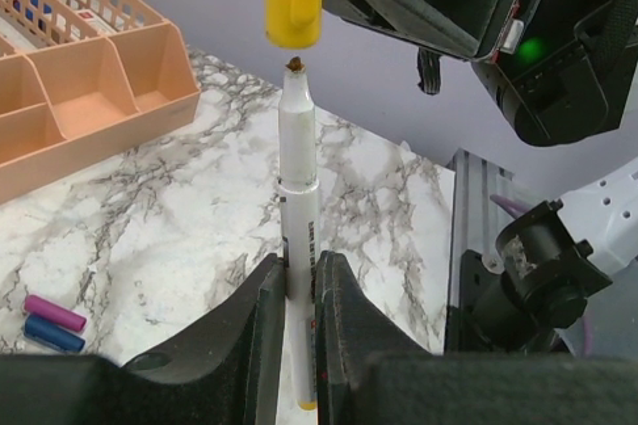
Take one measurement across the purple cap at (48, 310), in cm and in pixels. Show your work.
True span ≈ 4.4 cm
Edges: (25, 300), (84, 326)
Span in the image = √((84 - 25)² + (326 - 300)²) = 64 px
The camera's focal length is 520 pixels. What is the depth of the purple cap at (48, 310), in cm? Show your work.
Depth = focal length · true span / span in the image = 520 · 4.4 / 64 = 35.8 cm
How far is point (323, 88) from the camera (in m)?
0.724
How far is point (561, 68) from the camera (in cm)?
24.9
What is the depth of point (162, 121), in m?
0.525
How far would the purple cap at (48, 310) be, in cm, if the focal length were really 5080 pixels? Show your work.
Depth = focal length · true span / span in the image = 5080 · 4.4 / 64 = 349.2 cm
